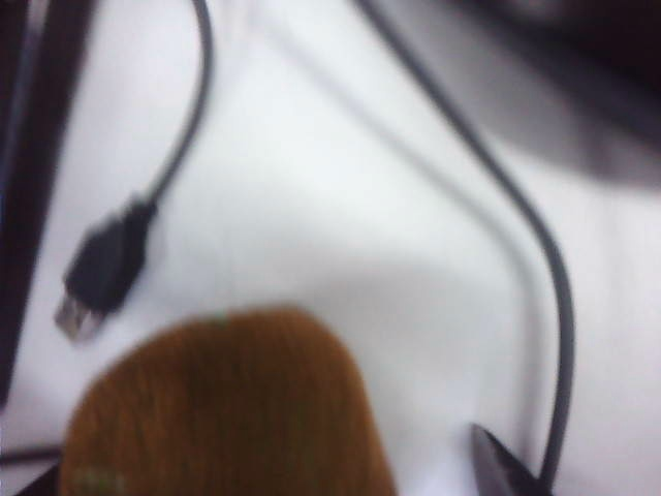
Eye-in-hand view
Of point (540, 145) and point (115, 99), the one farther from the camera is point (115, 99).
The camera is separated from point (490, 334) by 9.4 cm.
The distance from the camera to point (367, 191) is 9.9 cm.
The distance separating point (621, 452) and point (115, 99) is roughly 13.5 cm.
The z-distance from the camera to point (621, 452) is 8.9 cm.
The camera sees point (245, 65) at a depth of 10.5 cm.
